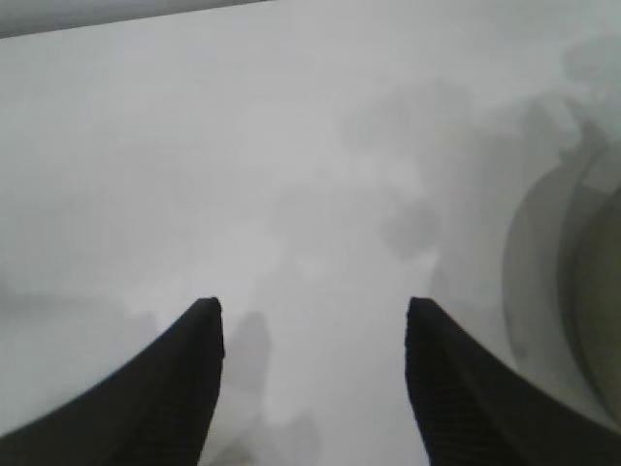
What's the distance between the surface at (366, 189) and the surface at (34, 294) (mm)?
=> 173 mm
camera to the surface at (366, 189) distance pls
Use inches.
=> 11.4 in
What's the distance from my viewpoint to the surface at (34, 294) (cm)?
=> 21.4 cm
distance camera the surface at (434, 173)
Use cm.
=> 30.9 cm
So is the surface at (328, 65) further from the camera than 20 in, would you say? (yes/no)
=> No
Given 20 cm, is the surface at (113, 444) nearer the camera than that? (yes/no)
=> Yes
